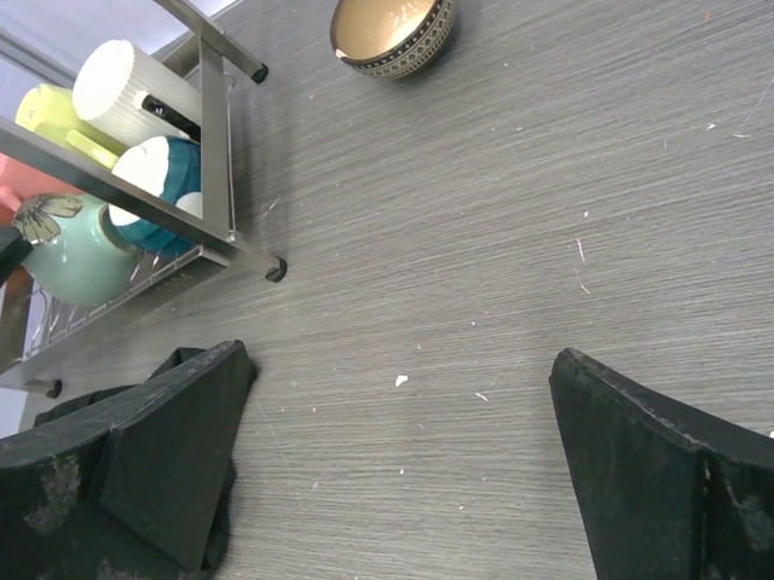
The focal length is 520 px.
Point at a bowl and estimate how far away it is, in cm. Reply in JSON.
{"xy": [390, 33], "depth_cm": 40.6}
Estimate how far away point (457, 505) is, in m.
0.329
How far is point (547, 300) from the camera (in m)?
0.337
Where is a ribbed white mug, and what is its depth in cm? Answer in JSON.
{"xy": [133, 99], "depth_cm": 46.8}
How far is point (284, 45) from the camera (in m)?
0.587
